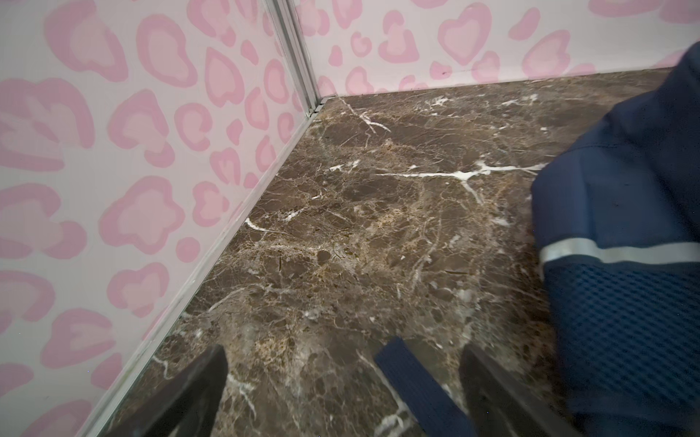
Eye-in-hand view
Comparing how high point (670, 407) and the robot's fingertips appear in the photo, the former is lower.
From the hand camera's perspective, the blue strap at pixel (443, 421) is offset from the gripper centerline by 0.09m down.
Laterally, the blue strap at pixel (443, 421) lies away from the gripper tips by 0.06m to the right.
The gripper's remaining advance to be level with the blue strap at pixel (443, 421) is 0.02m.
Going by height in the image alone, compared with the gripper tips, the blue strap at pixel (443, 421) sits lower.
